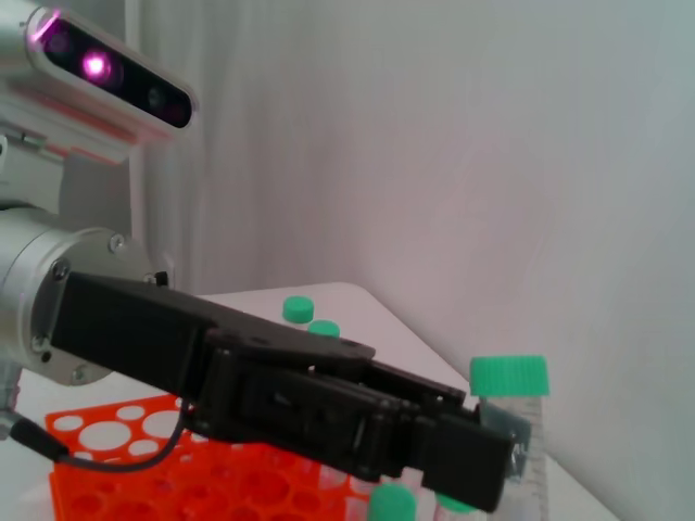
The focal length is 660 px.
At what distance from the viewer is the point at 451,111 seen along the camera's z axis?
25.27 inches

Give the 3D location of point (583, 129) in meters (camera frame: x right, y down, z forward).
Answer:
(0.177, -0.103, 0.513)

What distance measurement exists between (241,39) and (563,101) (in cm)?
64.2

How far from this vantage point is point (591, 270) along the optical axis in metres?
0.524

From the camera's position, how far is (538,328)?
58.0cm

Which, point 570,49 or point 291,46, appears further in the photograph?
point 291,46

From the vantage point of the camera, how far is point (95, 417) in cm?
49.1

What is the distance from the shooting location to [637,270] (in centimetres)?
48.8

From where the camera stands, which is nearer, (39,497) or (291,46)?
(39,497)

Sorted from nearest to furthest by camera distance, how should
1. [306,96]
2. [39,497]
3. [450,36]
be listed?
[39,497] < [450,36] < [306,96]

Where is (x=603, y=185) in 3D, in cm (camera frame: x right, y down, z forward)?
(18.9, -5.9, 50.5)

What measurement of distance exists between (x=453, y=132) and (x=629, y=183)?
0.660 feet

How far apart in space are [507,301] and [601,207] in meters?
0.135

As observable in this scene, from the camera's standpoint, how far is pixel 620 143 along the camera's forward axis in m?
0.487

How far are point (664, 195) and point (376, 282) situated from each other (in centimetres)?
38.9

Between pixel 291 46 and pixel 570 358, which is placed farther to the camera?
pixel 291 46

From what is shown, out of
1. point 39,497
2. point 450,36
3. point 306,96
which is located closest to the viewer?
point 39,497

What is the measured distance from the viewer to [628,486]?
0.518 m

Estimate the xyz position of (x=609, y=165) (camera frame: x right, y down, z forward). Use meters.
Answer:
(0.192, -0.073, 0.498)

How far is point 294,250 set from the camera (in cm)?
96.5

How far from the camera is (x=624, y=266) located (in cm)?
49.7

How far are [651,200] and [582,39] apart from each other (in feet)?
0.440

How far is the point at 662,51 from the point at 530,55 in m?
0.120
